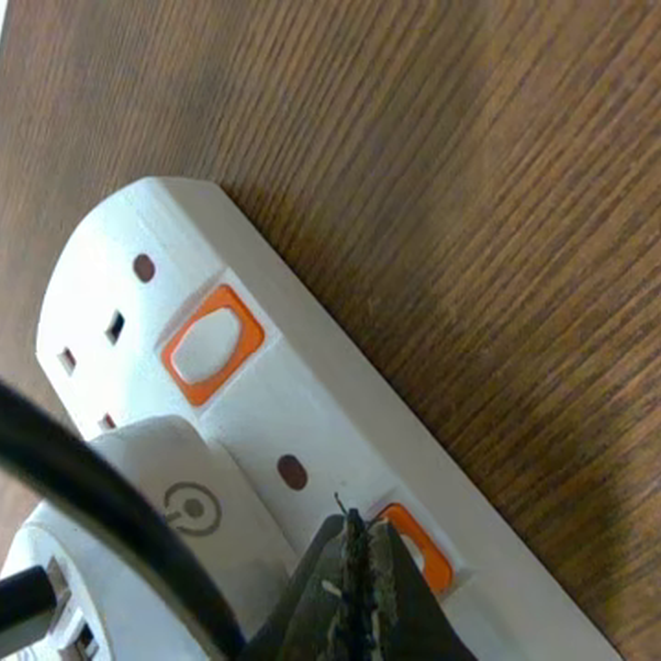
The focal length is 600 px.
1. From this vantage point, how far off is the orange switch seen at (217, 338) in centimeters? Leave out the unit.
11.5
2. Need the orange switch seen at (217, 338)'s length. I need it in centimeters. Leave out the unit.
2.0
